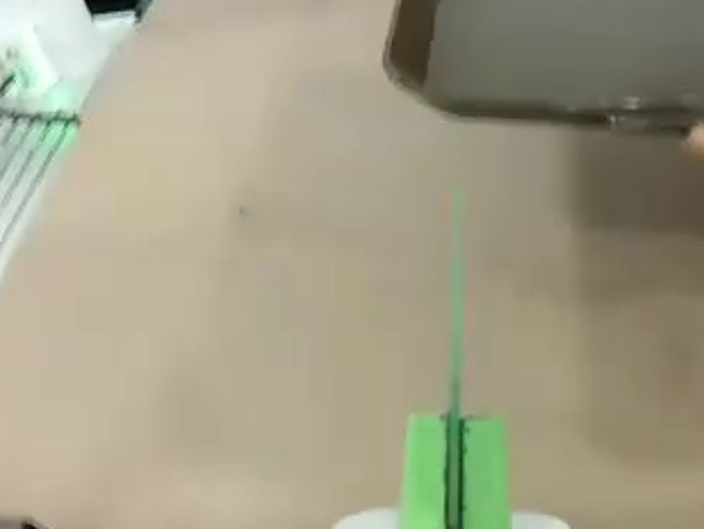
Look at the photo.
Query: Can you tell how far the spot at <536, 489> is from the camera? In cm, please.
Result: 41.4
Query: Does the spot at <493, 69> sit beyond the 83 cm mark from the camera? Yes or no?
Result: No.
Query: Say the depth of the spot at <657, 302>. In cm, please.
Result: 49.0
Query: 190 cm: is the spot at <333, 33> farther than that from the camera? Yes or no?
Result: No.
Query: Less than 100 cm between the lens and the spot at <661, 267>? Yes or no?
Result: Yes.
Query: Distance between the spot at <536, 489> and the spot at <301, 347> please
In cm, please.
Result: 17.1
